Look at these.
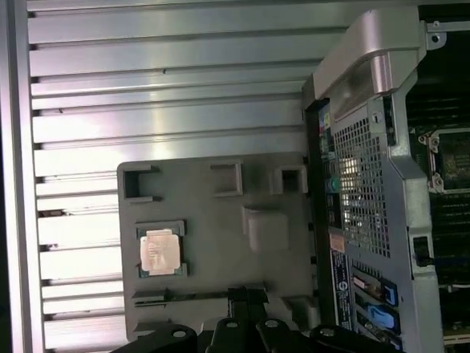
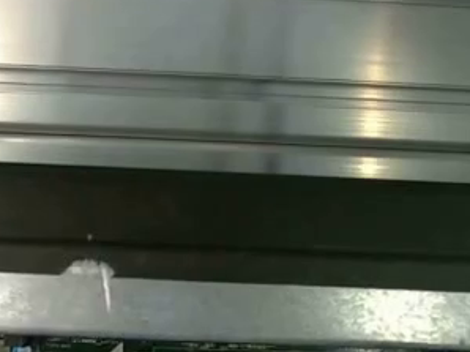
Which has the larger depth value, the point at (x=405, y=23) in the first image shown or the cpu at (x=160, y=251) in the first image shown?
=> the cpu at (x=160, y=251) in the first image shown
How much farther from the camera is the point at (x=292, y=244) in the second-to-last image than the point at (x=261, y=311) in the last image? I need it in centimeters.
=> 29.9 cm
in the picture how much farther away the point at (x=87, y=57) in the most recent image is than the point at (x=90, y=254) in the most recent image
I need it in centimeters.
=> roughly 17.0 cm
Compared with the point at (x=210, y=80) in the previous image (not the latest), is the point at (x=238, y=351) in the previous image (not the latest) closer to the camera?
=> yes
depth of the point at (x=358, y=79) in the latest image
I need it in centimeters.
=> roughly 25.8 cm
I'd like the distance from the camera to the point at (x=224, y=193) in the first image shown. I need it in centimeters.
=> roughly 33.0 cm
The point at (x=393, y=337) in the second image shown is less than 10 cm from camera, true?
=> yes
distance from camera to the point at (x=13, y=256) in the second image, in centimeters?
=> roughly 6.5 cm
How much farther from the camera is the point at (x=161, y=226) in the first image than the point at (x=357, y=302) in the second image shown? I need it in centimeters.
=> 27.8 cm
